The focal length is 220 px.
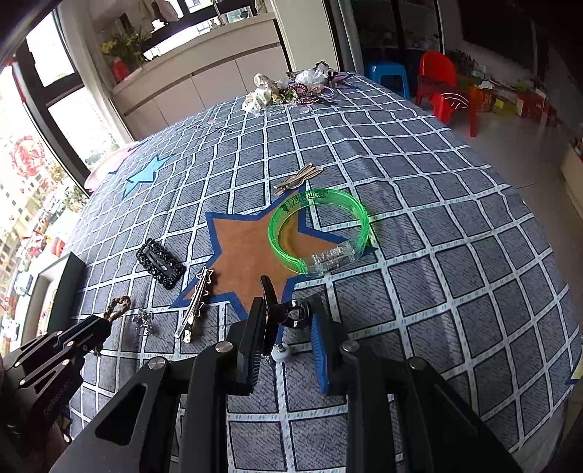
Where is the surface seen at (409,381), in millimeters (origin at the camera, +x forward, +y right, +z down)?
(57, 42, 45)

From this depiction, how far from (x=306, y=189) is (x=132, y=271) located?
0.669ft

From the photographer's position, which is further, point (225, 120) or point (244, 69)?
point (244, 69)

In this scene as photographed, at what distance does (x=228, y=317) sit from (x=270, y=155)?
19.5 cm

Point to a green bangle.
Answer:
(317, 233)

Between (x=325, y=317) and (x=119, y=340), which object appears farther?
(x=119, y=340)

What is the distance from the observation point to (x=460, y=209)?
0.150 m

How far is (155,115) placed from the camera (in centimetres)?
110.9

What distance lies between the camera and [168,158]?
35.7cm

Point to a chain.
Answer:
(280, 353)

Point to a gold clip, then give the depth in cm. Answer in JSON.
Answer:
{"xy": [297, 178], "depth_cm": 21.5}

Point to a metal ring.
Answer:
[270, 291]

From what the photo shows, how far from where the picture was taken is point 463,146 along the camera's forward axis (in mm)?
194

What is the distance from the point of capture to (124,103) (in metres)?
0.948

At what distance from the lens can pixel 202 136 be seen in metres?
0.368

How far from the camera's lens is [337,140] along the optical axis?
245 millimetres

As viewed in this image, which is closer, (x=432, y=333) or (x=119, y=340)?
(x=432, y=333)

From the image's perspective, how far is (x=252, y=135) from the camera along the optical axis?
1.005 ft

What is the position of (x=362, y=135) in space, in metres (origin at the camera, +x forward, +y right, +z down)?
(0.243, 0.097, -0.141)

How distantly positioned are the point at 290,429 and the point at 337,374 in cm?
7.3

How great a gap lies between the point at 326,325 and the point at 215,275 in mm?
112
